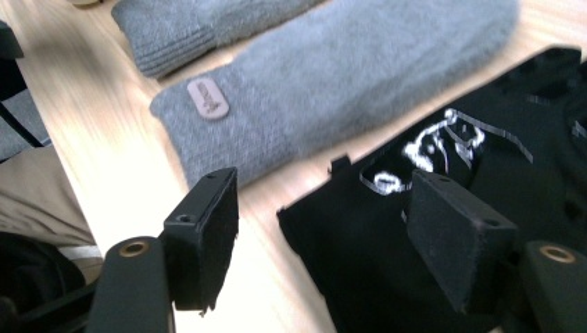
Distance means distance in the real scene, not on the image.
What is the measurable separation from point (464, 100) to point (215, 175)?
142mm

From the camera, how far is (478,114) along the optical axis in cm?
15.8

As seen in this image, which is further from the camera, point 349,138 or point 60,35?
point 60,35

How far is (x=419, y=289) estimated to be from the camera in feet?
0.412

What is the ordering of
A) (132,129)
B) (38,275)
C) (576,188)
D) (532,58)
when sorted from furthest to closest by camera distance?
(38,275), (132,129), (532,58), (576,188)

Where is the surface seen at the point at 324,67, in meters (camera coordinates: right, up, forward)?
(0.017, 0.057, 0.172)

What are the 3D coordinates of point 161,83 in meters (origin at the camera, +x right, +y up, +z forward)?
(-0.103, 0.065, 0.235)

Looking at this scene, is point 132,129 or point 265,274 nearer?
point 265,274

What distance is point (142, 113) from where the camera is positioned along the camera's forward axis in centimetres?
22.4

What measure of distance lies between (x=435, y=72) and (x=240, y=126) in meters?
0.116

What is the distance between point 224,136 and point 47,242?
288 mm

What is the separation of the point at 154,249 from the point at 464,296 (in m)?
0.070

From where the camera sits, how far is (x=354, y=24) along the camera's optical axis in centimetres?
18.4

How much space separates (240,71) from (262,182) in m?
0.071

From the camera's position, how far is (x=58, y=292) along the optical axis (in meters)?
0.269

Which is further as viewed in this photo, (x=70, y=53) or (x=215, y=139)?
(x=70, y=53)

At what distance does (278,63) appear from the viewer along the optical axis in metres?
0.182

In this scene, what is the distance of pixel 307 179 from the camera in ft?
0.573

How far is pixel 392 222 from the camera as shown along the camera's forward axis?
143 mm

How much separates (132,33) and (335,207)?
195 millimetres

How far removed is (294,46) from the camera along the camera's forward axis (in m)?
0.184

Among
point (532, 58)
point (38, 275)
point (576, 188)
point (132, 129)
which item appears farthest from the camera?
point (38, 275)

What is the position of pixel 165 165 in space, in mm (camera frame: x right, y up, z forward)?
(-84, 0, 198)
